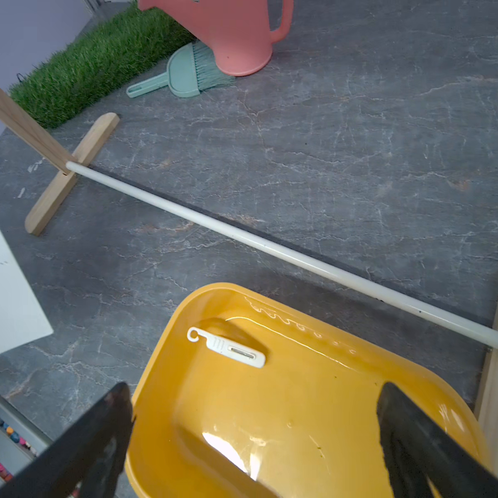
In the pointing direction, the distance still to close between the jaws and the yellow tray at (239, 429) is 9.9 cm.
Taken left-right from the claw, the yellow tray is located 1.2 cm to the left.
Relative to the jaws, the side-to-side position of the pink watering can is 3.5 cm to the left.
